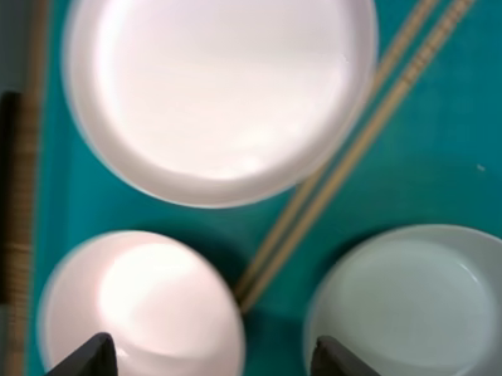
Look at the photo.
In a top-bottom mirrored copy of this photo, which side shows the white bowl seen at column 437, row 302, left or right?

right

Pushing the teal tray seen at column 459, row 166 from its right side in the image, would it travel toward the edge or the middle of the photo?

the middle

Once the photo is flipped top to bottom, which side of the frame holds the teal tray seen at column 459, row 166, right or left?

right

